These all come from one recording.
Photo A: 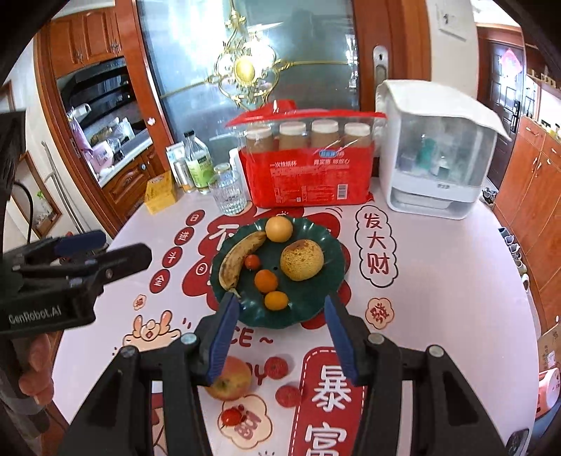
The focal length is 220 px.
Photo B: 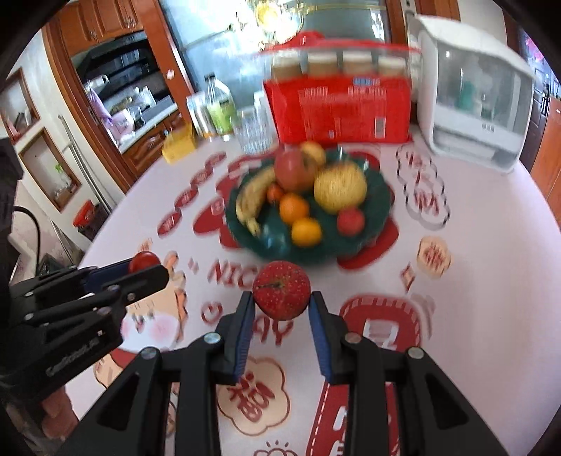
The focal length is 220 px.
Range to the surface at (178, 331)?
0.229 metres
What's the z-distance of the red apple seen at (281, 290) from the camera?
0.112 metres
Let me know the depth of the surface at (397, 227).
0.250 metres
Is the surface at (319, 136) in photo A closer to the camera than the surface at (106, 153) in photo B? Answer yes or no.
Yes
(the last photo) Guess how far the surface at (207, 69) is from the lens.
0.458 metres
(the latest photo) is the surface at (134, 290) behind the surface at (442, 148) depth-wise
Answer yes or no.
No
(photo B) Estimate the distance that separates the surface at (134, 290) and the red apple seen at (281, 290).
0.086 metres
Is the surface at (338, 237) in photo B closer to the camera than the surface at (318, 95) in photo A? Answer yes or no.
Yes
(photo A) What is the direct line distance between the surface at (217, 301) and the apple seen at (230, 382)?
0.162 metres
